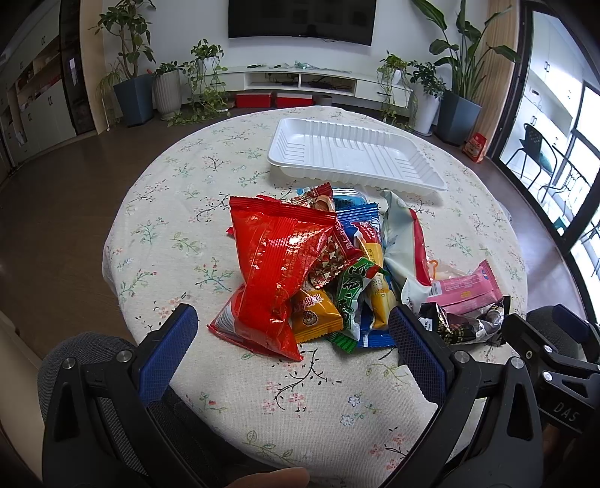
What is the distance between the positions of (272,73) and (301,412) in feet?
7.892

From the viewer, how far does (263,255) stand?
15.5 centimetres

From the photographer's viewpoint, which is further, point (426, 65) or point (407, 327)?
point (426, 65)

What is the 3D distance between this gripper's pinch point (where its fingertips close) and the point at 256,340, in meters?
0.055

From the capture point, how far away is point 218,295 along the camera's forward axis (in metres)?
0.199

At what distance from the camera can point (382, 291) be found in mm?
172

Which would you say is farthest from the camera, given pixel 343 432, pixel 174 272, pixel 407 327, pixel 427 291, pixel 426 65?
pixel 426 65

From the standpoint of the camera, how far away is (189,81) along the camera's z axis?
5.189 ft

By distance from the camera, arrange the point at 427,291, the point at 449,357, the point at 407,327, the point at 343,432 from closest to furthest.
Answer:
the point at 449,357 → the point at 407,327 → the point at 343,432 → the point at 427,291

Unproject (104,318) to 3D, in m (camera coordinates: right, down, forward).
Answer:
(-0.754, 0.307, 0.662)

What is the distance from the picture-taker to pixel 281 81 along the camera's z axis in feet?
6.099

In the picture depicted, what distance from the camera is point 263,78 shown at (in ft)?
6.010

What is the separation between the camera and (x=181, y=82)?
1.678 meters

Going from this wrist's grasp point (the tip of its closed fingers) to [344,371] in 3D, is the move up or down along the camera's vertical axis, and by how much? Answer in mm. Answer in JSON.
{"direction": "down", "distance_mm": 67}

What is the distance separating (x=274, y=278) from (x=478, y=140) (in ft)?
7.967

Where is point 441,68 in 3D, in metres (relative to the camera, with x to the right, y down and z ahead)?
(1.460, -1.693, 1.445)

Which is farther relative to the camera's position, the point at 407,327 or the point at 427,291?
the point at 427,291

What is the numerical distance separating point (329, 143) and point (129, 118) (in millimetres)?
2539

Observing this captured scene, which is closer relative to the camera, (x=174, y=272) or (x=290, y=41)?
(x=174, y=272)

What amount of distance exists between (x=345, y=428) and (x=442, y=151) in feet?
1.942

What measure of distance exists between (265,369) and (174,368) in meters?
0.101

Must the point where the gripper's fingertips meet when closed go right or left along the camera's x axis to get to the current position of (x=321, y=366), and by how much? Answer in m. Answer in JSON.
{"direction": "right", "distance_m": 0.022}

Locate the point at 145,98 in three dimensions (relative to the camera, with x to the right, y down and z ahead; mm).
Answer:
(-1523, -1472, 1690)

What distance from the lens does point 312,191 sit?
199 mm

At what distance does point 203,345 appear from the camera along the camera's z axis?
167mm

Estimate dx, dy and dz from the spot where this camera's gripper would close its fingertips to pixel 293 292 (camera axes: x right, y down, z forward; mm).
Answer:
(0, -1, 19)

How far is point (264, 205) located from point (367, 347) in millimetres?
142
